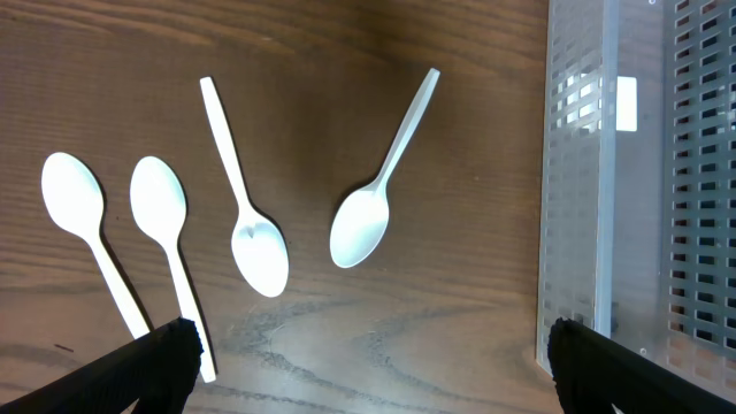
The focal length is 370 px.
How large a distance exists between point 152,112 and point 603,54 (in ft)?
1.00

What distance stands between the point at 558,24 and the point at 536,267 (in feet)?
0.63

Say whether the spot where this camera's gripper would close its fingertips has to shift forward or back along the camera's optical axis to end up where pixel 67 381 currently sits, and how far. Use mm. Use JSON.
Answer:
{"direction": "back", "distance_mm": 33}

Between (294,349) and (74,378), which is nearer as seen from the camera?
(74,378)

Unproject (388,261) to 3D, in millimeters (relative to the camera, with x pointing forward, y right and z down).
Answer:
(286, 13, 41)

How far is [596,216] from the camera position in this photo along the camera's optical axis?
0.718 feet

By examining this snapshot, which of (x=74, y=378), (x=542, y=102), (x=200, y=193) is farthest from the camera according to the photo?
(x=542, y=102)

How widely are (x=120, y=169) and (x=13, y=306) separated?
4.71 inches

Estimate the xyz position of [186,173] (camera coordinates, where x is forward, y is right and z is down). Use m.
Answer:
(0.275, -0.136, -0.026)

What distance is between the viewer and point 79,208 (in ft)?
0.87

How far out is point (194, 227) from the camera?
0.27m

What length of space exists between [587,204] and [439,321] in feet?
0.44

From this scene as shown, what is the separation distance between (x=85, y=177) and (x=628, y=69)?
43.3 centimetres

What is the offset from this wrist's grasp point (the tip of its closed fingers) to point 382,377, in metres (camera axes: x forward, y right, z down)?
(0.188, 0.009, 0.096)

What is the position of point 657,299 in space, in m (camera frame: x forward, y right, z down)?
(0.302, 0.234, 0.075)

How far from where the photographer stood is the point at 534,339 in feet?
0.97

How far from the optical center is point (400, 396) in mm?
284

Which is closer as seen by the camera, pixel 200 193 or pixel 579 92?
pixel 579 92

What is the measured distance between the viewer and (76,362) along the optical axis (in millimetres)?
264

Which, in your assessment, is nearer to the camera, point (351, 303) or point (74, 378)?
point (74, 378)

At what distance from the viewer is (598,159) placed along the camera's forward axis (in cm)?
21.9

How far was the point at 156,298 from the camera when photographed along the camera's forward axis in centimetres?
27.0

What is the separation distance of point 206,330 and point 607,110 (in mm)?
303

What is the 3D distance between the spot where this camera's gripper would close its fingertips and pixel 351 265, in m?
0.19

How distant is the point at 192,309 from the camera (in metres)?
0.27

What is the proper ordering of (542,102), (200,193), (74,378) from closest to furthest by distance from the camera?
(74,378)
(200,193)
(542,102)

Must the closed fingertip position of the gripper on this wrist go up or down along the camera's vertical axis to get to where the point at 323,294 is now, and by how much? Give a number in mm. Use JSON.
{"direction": "down", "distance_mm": 32}
